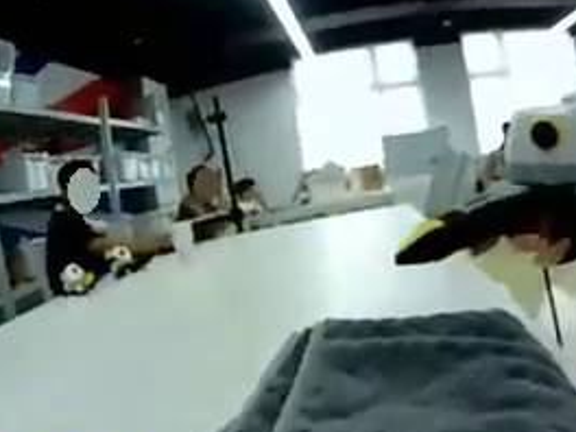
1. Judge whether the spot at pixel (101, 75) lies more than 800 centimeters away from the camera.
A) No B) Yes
A
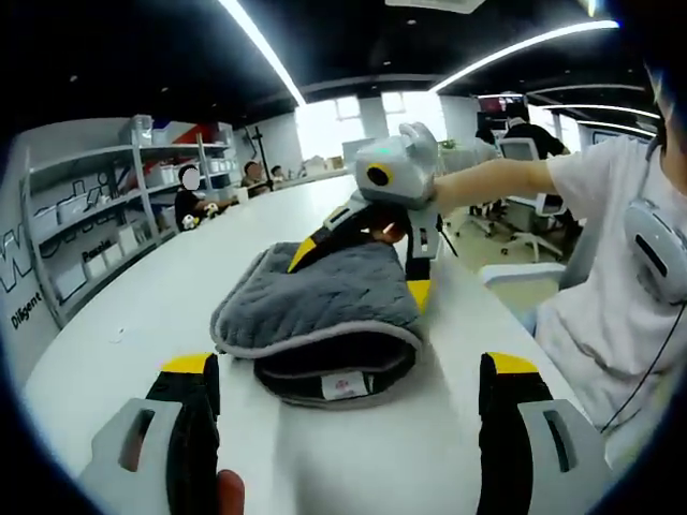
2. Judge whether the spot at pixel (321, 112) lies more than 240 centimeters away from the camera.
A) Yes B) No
A
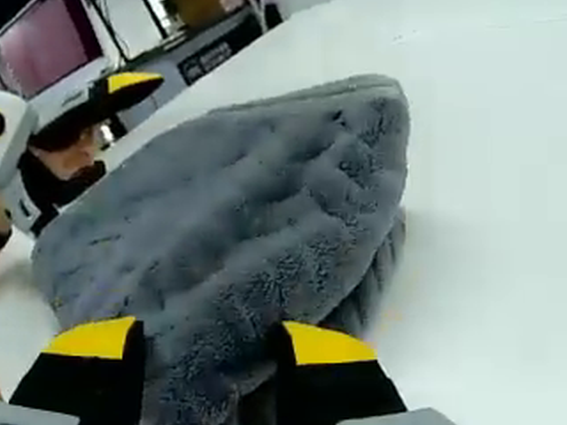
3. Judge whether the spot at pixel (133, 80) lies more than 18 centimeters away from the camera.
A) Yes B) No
A
